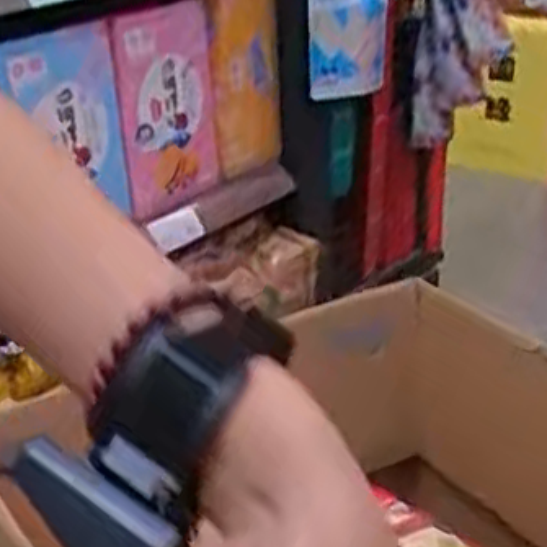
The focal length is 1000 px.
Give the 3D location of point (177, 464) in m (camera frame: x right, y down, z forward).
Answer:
(-0.030, 0.060, 0.311)

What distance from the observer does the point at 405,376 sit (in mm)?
1339

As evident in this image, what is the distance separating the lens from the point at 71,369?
326 millimetres

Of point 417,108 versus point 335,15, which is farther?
point 417,108

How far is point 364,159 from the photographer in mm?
1521

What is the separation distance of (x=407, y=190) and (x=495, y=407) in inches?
18.54

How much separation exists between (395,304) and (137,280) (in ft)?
3.032

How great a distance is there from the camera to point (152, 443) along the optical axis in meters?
0.314

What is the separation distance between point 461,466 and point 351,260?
34.2 cm

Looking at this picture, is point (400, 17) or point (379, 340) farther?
point (400, 17)

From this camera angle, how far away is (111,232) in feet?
1.049

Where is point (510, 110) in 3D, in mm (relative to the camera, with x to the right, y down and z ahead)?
(481, -330, 2083)

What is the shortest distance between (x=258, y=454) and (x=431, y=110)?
1.232m

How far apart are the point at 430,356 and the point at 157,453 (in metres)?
1.026

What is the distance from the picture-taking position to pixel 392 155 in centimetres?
161.4

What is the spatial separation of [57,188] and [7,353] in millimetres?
698

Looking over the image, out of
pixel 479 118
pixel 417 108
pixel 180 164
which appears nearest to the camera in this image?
pixel 180 164

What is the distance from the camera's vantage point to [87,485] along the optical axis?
0.320 m

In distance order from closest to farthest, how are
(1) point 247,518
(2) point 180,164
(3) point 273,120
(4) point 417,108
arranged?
(1) point 247,518, (2) point 180,164, (3) point 273,120, (4) point 417,108

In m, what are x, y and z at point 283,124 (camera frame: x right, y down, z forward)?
(0.012, -0.191, 1.317)

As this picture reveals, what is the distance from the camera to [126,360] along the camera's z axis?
0.312m

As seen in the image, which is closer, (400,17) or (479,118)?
(400,17)

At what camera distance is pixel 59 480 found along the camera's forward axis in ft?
1.065
